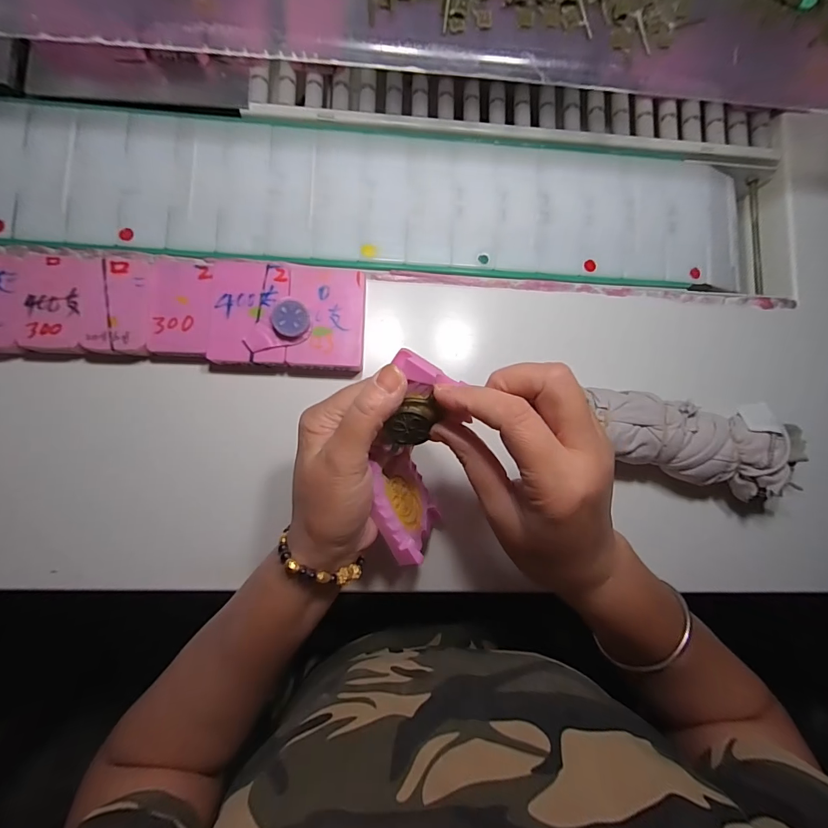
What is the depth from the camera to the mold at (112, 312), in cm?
31.2
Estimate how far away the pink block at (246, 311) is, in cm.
31.9
